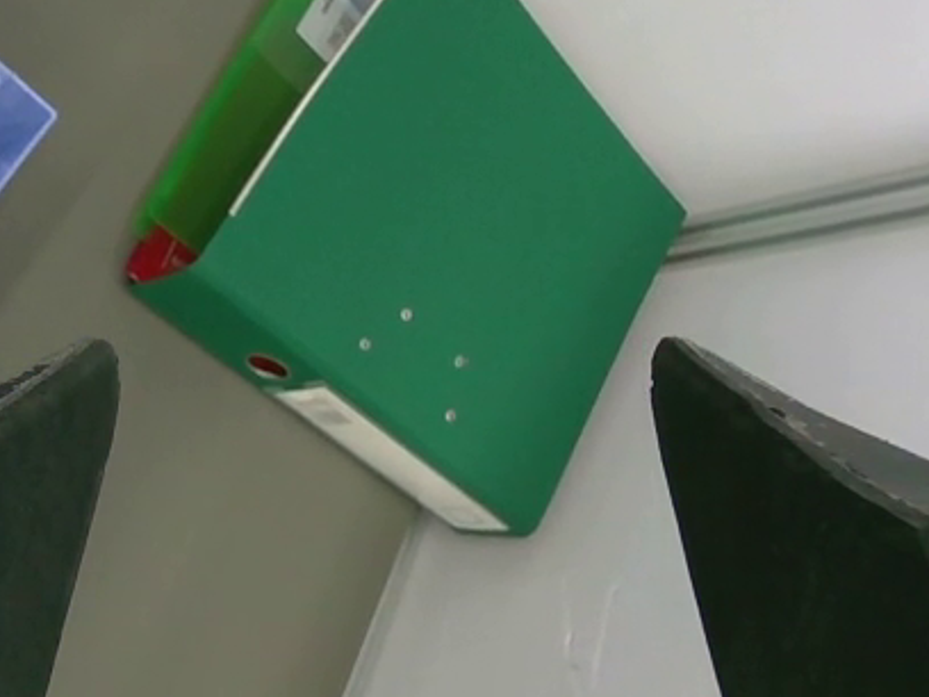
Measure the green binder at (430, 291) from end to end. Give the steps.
Physical span ~ 29.9 cm
Opposite edges: (316, 427), (593, 100)
Span in the image = sqrt((593 - 316)**2 + (427 - 100)**2) = 429 px
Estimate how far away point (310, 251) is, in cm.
50.3
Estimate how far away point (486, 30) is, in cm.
58.0
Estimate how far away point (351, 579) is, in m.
0.591
